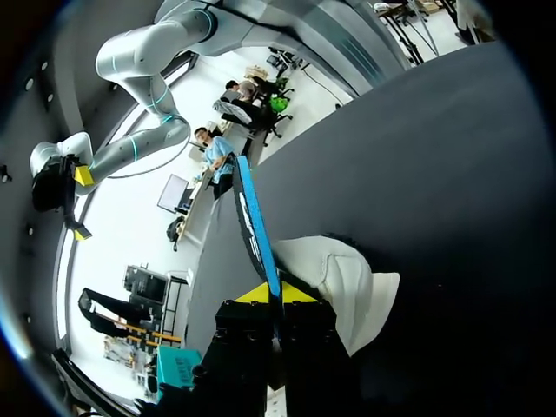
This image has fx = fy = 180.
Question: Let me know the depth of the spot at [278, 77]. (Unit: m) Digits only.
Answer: 4.43

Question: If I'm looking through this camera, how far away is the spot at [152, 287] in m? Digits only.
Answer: 1.91

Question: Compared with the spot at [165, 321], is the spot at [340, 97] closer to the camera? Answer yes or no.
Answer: yes

